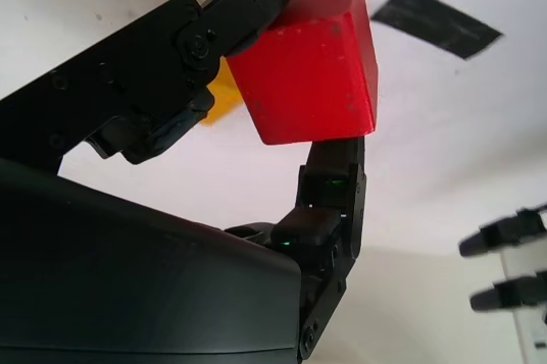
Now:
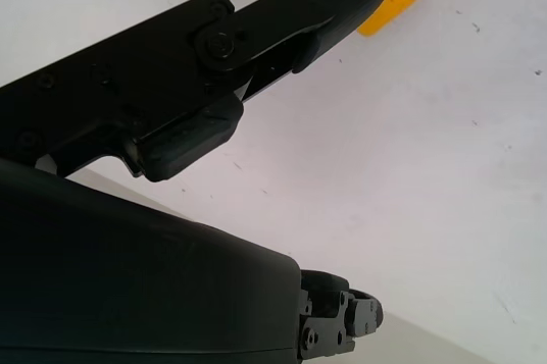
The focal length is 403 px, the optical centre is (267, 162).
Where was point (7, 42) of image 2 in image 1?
out of view
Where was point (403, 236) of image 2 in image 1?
[290, 196]
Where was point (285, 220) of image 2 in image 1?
[191, 206]
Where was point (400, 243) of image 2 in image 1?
[289, 201]
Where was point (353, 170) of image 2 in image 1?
[235, 168]
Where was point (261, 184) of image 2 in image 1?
[161, 188]
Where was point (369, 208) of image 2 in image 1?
[257, 186]
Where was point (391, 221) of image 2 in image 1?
[277, 191]
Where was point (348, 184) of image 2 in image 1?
[234, 176]
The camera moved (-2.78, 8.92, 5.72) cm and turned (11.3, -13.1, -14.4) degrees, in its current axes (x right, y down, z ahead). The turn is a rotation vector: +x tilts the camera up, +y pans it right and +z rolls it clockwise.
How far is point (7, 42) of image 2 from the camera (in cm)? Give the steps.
In image 1: out of view, so can't triangulate
Estimated depth ≈ 41.4 cm
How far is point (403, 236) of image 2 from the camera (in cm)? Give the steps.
In image 1: (290, 196)
Lens distortion: small
With the camera's turn undone = (290, 196) rotated by (-11.3, 13.1, 14.4) degrees = (367, 298)
Shift in y = 298 - 236 = 62 px
Pixels from centre = 298 - 162 = 136 px
Depth = (focal length * move down - pixels from centre * move ahead) / shift = (403 * 8.92 - 136 * 5.72) / 62 = (3594.76 - 777.92) / 62 = 2816.84 / 62 = 45.4 cm
